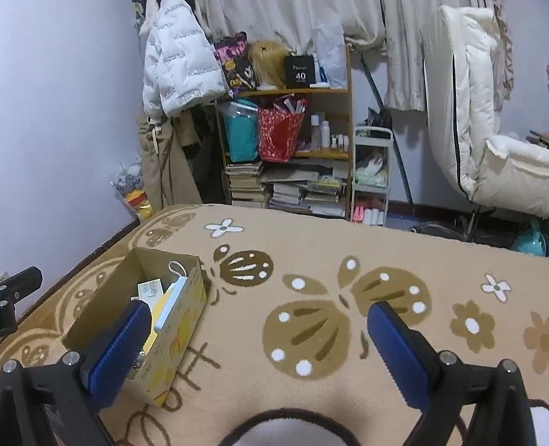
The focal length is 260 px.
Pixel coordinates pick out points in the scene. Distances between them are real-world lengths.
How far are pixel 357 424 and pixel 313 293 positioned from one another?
256mm

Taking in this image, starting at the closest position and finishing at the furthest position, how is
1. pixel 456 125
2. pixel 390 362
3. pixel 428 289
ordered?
pixel 390 362 → pixel 428 289 → pixel 456 125

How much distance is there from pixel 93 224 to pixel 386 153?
5.517 feet

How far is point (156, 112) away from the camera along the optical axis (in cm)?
108.1

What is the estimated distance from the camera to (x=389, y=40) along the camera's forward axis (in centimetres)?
92.7

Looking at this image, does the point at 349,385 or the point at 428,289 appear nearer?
the point at 349,385

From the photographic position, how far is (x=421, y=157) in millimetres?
1267

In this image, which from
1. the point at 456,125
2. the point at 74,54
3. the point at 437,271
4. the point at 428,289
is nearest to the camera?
the point at 428,289

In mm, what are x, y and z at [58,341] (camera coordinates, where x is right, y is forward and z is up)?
(-440, 346, -244)

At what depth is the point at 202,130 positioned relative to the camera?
53.61 inches

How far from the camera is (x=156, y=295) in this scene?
40.8 cm

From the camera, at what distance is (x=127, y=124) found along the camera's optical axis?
128.0 centimetres

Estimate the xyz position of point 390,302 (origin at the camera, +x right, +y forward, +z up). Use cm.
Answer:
(21.5, 42.4, -14.3)

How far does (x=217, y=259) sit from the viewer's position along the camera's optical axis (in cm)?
56.1

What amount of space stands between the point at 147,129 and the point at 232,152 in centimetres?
47.8

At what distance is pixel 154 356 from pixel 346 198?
1179 mm

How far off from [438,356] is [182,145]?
55.33 inches

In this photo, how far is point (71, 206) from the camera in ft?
3.407

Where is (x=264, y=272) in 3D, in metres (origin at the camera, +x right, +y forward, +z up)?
(-0.021, 0.520, -0.100)

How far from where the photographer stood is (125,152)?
1.306m

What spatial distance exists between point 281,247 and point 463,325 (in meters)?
0.426

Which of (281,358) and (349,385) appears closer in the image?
(349,385)

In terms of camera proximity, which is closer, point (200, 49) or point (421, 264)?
point (421, 264)
